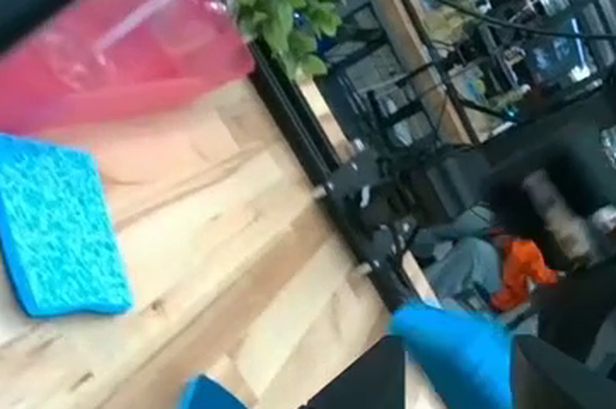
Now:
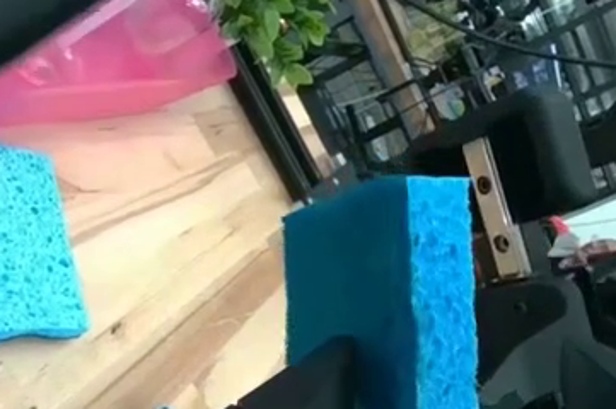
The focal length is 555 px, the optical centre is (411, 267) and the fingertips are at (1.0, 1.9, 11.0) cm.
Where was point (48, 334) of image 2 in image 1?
[99, 310]
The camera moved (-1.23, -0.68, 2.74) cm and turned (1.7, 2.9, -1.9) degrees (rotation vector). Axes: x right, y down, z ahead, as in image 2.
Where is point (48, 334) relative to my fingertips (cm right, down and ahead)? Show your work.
In image 1: (99, 310)
Lens distortion: small, but there's too little parallax to triangulate reliably
Estimated depth: about 27.7 cm
Right of the camera: about -18.3 cm
Down from the camera: about 3.4 cm
Offset = (right, down, depth) - fingertips = (-18.3, 3.4, 27.7) - (1.0, 1.9, 11.0) = (-19.3, 1.5, 16.7) cm
If I closed now, would that point be between the fingertips? no
